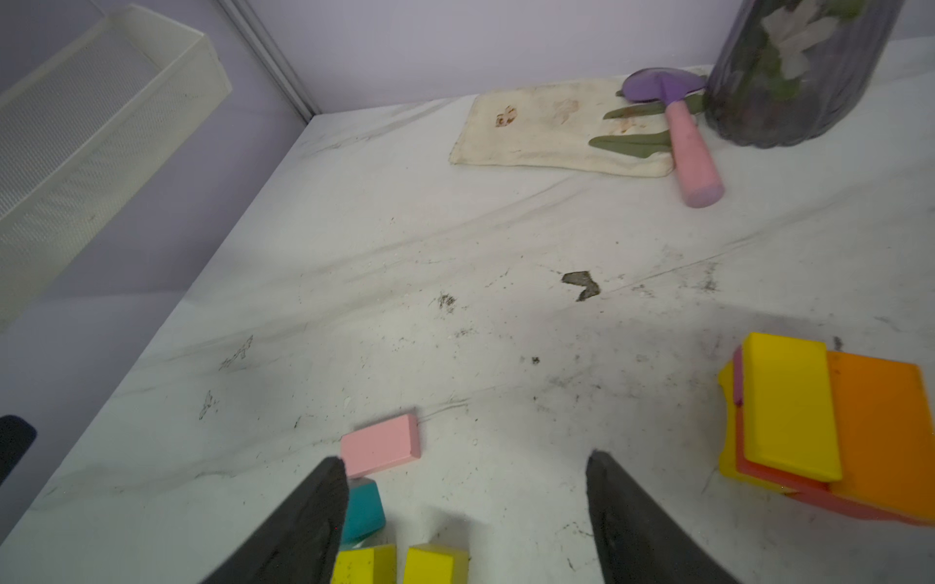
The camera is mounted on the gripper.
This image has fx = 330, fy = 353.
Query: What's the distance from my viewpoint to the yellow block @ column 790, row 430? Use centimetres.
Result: 14.5 cm
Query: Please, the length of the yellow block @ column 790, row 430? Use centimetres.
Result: 5.8 cm
